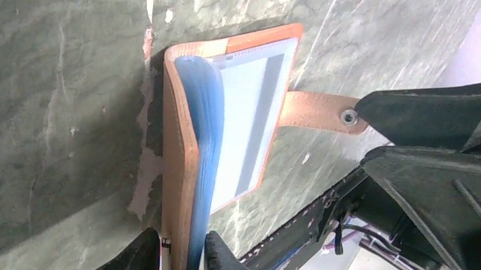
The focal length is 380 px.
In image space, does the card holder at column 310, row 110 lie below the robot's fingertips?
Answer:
no
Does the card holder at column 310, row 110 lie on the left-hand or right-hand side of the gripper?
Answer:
right
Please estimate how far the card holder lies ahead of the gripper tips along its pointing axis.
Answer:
8.4 centimeters
